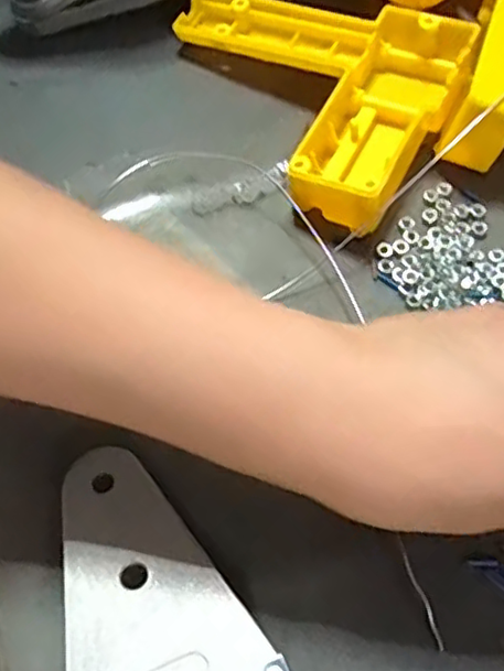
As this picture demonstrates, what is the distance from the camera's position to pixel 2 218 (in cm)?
18.2

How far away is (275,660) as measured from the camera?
21.1cm

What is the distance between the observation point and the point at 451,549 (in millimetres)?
252

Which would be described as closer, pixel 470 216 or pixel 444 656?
pixel 444 656

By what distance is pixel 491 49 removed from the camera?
1.039ft

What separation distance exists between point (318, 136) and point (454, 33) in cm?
9.6

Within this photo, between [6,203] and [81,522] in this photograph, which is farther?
[81,522]

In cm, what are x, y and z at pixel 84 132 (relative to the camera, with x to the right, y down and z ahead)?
(-8.3, -10.0, 34.1)

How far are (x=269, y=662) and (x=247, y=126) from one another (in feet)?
0.82

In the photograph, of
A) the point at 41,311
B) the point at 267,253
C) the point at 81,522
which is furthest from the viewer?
the point at 267,253

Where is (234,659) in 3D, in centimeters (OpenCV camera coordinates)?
(-0.6, 10.1, 21.1)

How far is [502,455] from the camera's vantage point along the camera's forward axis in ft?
0.60

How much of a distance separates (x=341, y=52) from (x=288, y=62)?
0.03 m

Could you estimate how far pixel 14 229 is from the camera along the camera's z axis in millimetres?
182

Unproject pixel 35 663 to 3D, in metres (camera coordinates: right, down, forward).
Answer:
(-0.074, 0.112, 0.229)

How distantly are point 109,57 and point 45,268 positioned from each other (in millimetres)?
236

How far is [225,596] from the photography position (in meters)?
0.22

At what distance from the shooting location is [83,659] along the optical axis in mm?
213

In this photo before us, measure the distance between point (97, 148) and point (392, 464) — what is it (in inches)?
8.92

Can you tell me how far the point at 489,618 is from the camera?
9.41 inches

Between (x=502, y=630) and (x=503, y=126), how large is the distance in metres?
0.21

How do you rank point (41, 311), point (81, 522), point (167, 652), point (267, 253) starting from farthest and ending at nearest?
point (267, 253) > point (81, 522) > point (167, 652) > point (41, 311)

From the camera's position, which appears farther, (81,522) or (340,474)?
(81,522)
